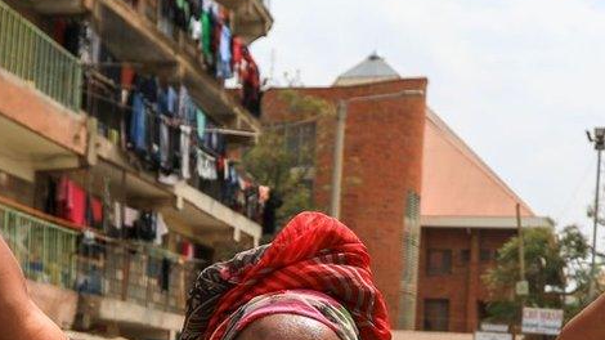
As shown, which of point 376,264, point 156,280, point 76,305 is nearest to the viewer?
point 76,305

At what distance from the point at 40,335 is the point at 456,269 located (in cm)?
5419

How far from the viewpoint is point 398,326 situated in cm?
5309

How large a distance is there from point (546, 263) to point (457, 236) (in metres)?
6.29

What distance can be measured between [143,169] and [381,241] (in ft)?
91.8

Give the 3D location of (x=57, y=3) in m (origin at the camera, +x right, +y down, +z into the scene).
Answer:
(-4.14, -2.81, 21.40)

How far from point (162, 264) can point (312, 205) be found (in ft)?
75.7

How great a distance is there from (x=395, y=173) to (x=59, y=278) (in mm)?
32988

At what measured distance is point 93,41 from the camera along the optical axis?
72.1 ft

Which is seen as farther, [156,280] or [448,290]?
[448,290]

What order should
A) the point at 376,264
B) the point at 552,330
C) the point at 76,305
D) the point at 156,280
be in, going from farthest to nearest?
the point at 376,264 → the point at 552,330 → the point at 156,280 → the point at 76,305

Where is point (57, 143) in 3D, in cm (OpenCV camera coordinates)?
(-379, -40, 1951)

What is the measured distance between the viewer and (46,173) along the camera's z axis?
21.7 meters

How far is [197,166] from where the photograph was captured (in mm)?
27559

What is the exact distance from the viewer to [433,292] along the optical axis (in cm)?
5547

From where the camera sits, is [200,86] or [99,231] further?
[200,86]

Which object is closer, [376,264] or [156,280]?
[156,280]

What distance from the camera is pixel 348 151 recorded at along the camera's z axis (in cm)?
5210

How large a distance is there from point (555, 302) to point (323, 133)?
1161cm

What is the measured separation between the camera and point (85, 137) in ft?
67.6

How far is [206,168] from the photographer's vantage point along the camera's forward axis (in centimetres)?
2834

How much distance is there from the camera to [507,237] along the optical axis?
55.2 meters

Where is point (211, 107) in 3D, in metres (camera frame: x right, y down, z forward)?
(-2.24, -1.54, 31.06)
